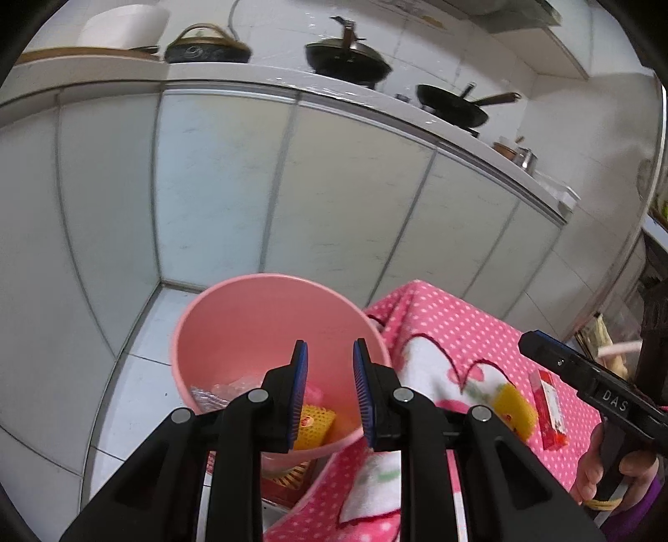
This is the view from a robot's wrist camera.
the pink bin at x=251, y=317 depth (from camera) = 12.9 in
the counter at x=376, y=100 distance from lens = 20.2 in
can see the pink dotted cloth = 1
